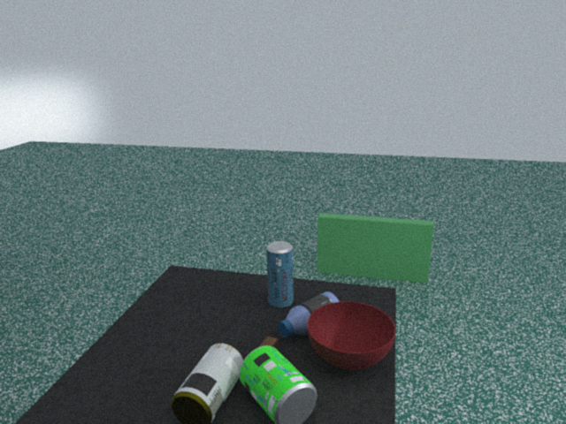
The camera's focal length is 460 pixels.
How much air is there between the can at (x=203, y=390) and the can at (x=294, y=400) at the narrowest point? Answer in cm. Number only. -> 0.4
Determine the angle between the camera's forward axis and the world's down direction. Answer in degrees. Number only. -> 69
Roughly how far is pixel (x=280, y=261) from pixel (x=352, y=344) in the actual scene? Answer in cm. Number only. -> 20.9
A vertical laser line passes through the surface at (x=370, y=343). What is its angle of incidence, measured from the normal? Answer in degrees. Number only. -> 40
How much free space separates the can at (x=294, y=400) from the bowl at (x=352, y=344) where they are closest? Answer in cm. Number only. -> 5.7
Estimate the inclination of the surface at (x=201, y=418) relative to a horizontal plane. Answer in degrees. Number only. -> 90
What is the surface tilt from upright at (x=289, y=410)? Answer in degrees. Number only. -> 0
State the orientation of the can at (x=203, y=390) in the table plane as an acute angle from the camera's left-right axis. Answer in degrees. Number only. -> 71
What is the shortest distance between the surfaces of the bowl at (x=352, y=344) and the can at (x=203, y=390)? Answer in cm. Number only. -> 11.6
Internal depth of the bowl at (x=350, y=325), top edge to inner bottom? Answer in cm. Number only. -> 6.3
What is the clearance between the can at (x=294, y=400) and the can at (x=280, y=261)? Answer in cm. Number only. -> 19.8
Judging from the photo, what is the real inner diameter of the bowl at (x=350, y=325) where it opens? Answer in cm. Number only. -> 14.7
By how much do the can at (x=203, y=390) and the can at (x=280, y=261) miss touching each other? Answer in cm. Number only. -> 21.0
